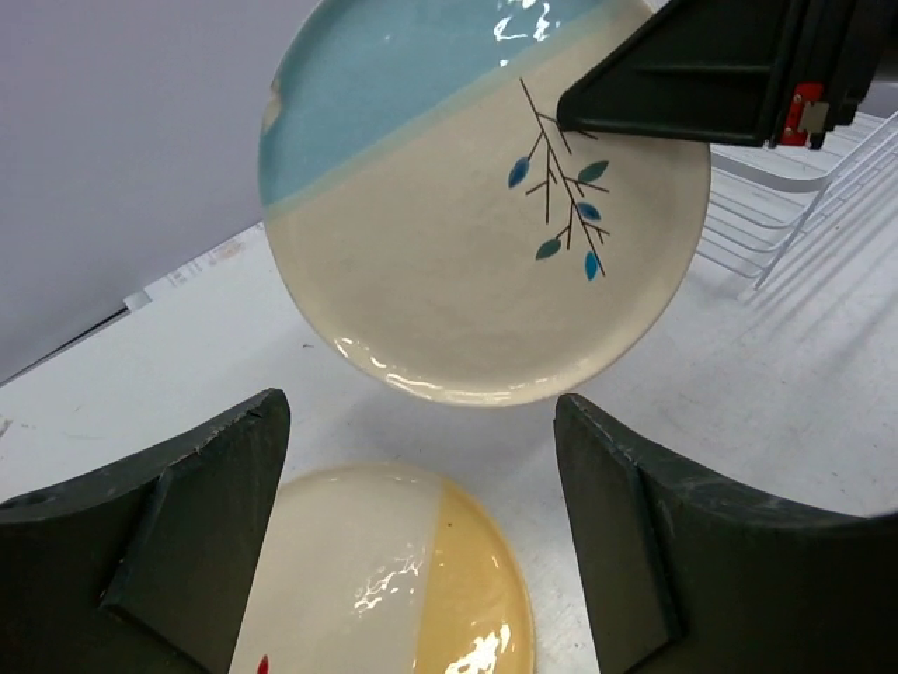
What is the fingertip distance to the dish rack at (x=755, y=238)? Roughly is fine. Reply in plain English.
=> It measures 437 mm.
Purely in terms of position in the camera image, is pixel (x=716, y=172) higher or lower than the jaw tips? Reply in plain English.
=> Pixel (x=716, y=172) is higher in the camera image.
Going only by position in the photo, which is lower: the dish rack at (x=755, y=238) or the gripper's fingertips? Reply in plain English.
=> The gripper's fingertips are lower in the photo.
